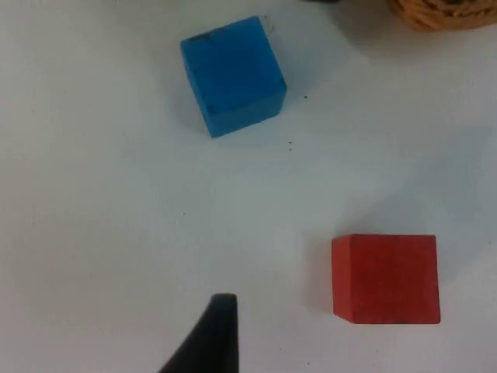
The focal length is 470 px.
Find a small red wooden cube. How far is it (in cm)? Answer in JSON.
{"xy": [385, 278], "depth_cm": 26.2}
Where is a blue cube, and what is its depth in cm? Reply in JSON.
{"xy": [233, 74], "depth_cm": 27.9}
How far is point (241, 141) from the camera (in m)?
0.324
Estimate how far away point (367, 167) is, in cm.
32.2
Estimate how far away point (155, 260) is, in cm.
31.1
